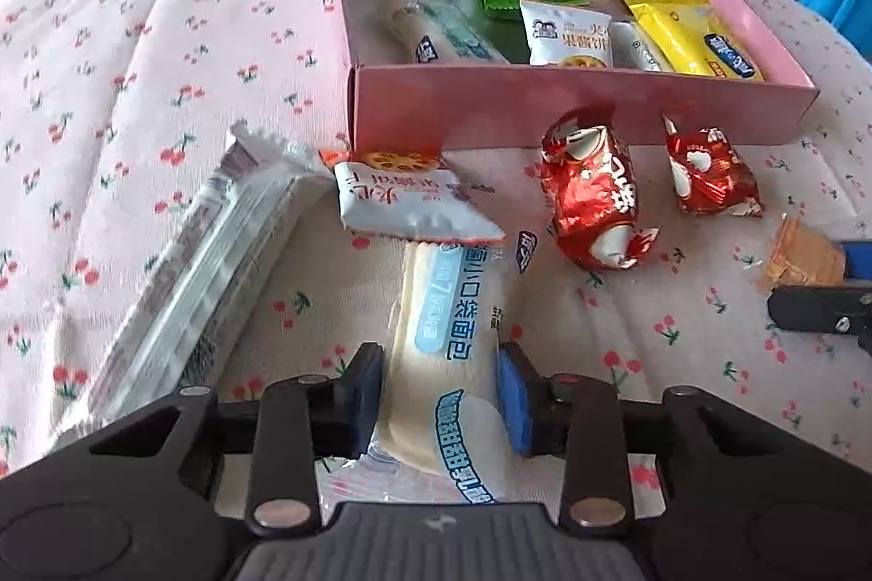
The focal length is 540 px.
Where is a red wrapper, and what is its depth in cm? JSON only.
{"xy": [588, 177], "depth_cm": 19.4}
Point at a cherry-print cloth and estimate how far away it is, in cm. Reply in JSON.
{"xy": [54, 134], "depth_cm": 20.8}
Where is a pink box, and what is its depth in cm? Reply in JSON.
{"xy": [405, 105], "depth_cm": 19.7}
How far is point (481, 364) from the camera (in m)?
0.139
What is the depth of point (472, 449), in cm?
12.6
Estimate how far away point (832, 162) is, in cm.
27.2
